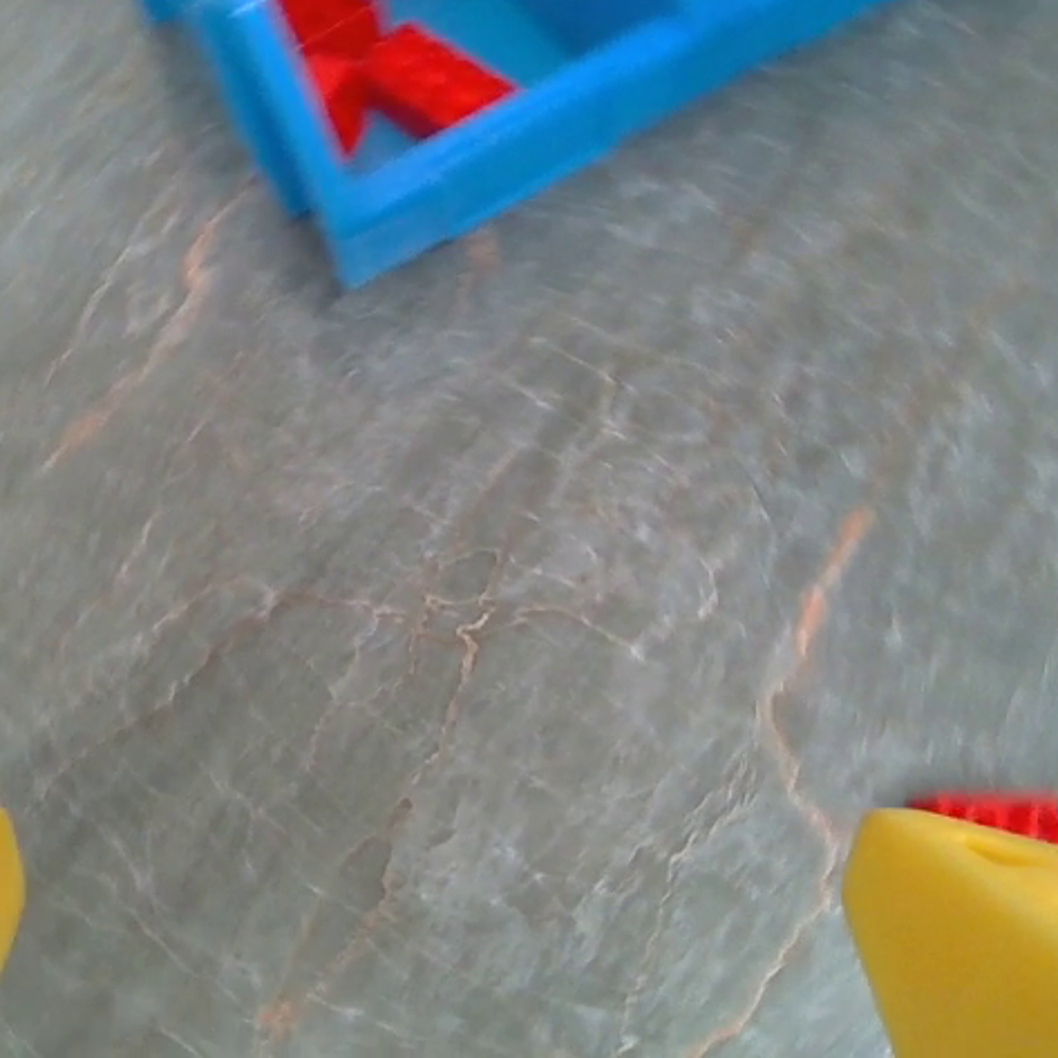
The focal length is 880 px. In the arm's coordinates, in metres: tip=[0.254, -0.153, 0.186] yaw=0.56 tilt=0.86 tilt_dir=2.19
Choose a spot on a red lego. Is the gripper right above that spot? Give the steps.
Red lego: at (426, 83)
Going straight down, the gripper lands at: (482, 882)
Gap right in the picture ≈ -0.012 m
Gap up in the picture ≈ 0.290 m
Picture right, in the arm's axes = (cos(yaw), sin(yaw)) = (cos(0.56), sin(0.56)) = (0.847, 0.531)
Picture up, in the arm's axes = (-sin(yaw), cos(yaw)) = (-0.531, 0.847)
Move = gap right × picture right + gap up × picture up = -0.012 × (0.847, 0.531) + 0.290 × (-0.531, 0.847) = (-0.164, 0.239) m
Target = tip + move = (0.254, -0.153) + (-0.164, 0.239) = (0.090, 0.086) m
Distance to move = √((-0.164)² + 0.239²) = 0.290 m
Lined up (within 0.02 m)? 0.290 ≥ 0.02, so no
